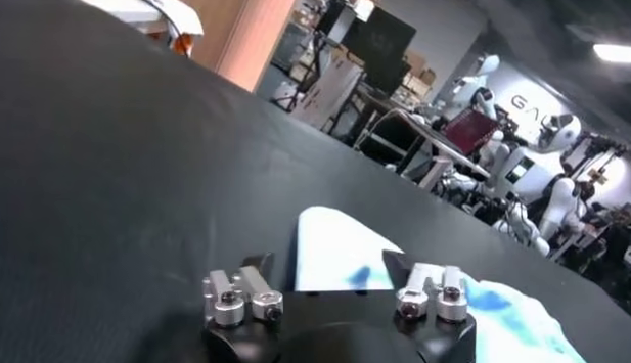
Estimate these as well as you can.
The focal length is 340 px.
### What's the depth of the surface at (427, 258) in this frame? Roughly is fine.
39 centimetres.

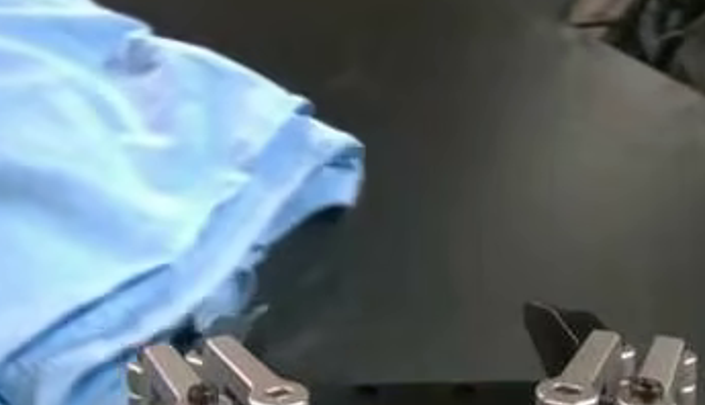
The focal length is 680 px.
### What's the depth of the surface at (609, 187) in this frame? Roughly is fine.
42 centimetres.

